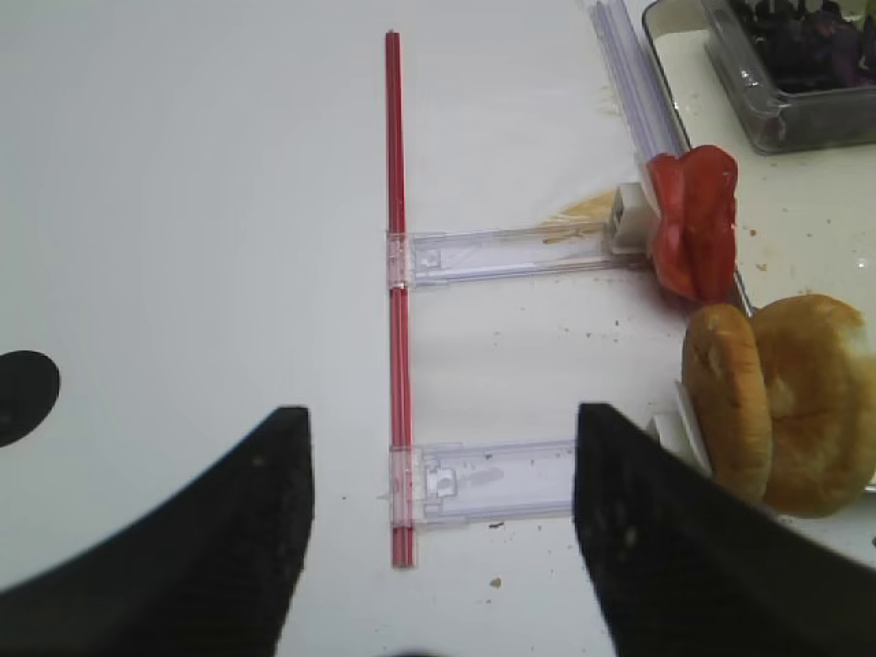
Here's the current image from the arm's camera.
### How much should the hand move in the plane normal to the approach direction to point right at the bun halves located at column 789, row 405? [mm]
right 144mm; down 73mm

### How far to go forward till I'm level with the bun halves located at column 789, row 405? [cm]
approximately 13.8cm

